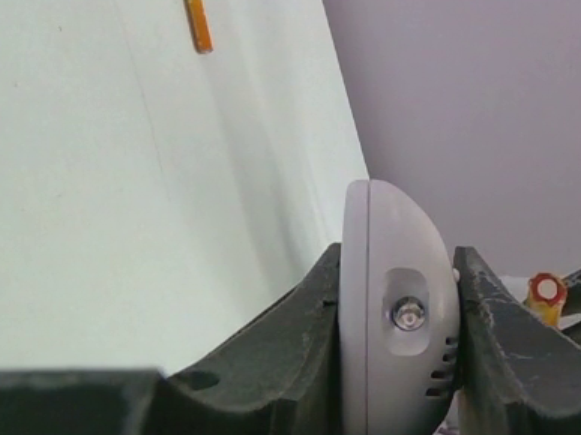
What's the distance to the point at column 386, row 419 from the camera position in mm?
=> 100 millimetres
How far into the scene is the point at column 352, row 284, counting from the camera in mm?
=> 102 millimetres
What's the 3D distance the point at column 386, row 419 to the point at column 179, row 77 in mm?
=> 375 millimetres
